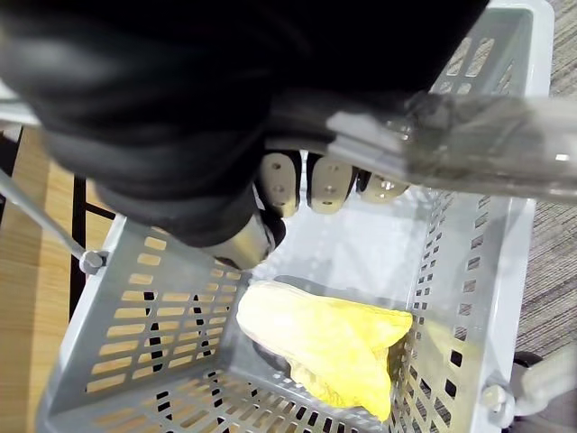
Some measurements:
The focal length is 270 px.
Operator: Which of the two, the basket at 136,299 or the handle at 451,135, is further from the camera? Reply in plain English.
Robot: It's the basket.
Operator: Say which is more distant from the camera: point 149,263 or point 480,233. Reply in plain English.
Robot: I think point 149,263.
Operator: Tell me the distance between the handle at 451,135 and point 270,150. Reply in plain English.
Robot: Estimated: 0.044 m.
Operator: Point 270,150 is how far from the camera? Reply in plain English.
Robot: Around 0.078 m.
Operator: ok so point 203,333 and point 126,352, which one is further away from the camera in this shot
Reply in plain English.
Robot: Point 203,333.
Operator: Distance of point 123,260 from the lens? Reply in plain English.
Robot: Roughly 0.217 m from the viewpoint.
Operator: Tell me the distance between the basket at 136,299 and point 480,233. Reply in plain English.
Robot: 0.261 m or so.
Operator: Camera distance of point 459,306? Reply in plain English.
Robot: Maybe 0.171 m.
